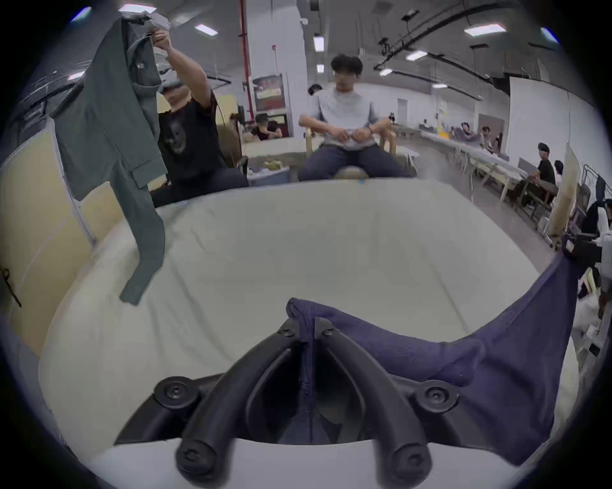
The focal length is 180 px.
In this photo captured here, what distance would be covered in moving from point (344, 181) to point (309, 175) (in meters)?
0.203

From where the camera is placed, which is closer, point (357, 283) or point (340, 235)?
point (357, 283)

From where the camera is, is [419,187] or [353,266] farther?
[419,187]

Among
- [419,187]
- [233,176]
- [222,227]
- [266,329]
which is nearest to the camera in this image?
[266,329]

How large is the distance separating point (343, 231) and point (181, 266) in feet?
1.414

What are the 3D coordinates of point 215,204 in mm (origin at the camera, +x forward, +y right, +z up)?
(653, -359, 161)

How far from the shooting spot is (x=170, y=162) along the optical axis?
0.739 meters

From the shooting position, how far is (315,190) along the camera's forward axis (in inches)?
25.99

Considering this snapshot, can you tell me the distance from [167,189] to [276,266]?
915mm

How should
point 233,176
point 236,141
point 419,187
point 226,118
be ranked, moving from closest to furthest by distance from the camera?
point 419,187 < point 233,176 < point 236,141 < point 226,118

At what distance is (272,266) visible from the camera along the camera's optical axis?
377 mm

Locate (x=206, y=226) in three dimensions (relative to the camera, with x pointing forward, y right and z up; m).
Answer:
(0.534, -0.324, 0.060)

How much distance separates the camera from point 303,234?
45.4 cm

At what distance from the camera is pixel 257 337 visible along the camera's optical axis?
25.9cm

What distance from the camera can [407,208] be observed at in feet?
1.727

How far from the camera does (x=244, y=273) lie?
36.7cm

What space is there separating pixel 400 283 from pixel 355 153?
902mm

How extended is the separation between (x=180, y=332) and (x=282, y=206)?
18.26 inches

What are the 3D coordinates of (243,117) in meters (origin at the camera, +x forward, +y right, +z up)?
(2.353, -1.005, 2.057)

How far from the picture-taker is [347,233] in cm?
44.8

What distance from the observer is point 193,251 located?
44.1cm

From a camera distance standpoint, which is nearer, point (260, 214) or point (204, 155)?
point (260, 214)

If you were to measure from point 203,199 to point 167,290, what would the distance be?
50.8 cm
